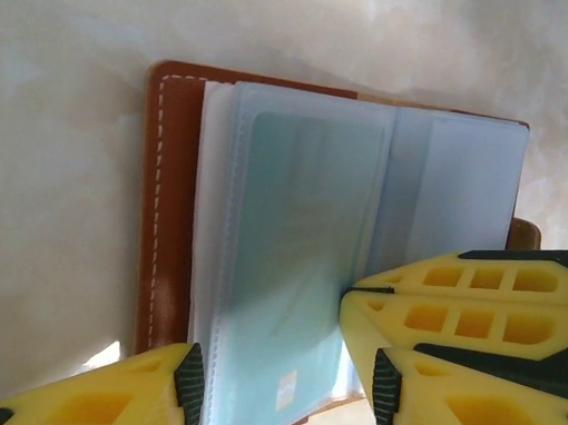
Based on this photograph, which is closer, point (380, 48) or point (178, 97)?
point (178, 97)

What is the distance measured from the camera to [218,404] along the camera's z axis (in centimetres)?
10.6

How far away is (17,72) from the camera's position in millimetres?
78

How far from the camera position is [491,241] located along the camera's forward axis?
0.165 meters

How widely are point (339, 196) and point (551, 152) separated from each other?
145 millimetres

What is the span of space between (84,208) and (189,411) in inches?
1.79

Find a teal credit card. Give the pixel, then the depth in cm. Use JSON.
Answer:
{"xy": [293, 259], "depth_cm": 11.2}

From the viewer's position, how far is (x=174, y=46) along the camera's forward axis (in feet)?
0.304

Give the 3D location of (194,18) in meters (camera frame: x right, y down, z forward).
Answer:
(-0.019, -0.042, 0.094)

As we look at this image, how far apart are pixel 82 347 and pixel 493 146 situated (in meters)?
0.138

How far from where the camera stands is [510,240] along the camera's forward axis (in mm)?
185

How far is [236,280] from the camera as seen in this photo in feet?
0.329

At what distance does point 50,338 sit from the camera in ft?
0.301

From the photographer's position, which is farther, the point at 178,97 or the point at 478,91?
the point at 478,91

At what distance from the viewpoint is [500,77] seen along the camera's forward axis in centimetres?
16.6

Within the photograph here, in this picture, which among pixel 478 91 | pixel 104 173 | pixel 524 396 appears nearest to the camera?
pixel 524 396

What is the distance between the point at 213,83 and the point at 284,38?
2.7 cm

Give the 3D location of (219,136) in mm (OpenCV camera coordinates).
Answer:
(-13, -16, 92)
